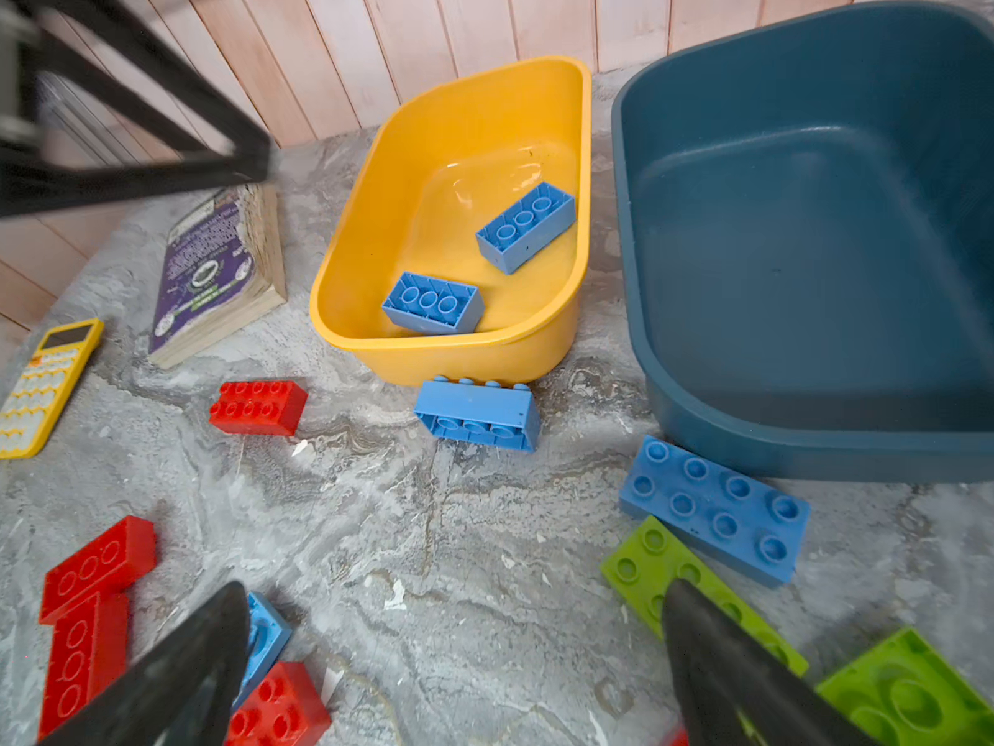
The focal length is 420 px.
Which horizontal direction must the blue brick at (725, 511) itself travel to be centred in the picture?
left
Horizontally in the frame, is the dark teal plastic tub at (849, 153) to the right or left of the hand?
right
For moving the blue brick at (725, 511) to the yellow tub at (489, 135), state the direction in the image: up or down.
up
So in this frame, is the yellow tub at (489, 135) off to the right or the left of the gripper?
right
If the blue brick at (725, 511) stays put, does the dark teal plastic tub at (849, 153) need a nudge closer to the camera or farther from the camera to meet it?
closer
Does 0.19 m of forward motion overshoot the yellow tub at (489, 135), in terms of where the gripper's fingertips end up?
no
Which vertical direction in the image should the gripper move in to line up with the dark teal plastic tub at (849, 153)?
up
